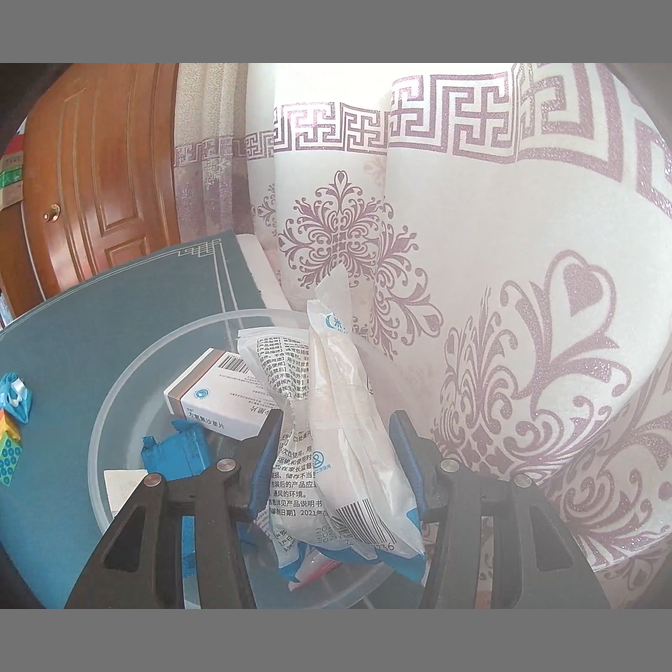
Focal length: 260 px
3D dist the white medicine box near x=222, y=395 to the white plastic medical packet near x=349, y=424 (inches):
3.9
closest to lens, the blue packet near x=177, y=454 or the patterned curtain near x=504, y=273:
patterned curtain
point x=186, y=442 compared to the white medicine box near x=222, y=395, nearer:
point x=186, y=442
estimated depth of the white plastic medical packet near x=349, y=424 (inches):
3.6
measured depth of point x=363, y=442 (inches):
3.4
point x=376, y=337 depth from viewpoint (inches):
7.7
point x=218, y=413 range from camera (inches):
5.5
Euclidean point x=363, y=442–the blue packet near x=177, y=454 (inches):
4.5
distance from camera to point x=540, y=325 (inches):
1.9
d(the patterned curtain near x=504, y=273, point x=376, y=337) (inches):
5.1
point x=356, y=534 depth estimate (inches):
2.8
